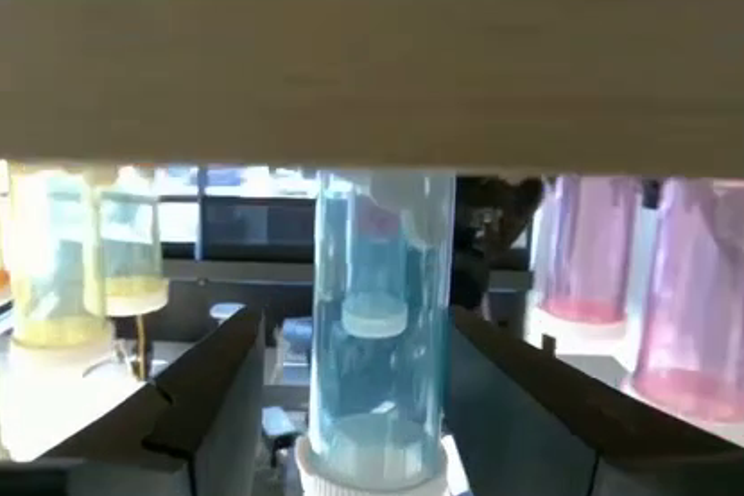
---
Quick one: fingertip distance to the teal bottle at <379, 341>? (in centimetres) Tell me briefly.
The distance from the fingertips to the teal bottle at <379, 341> is 1.0 cm.
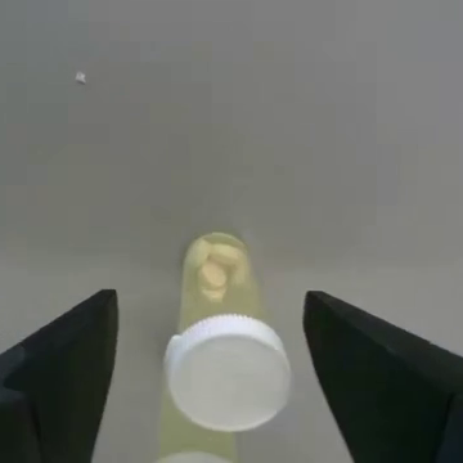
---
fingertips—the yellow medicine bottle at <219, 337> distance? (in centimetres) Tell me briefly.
From the end effector fingertips to the yellow medicine bottle at <219, 337> it is 2.5 cm.
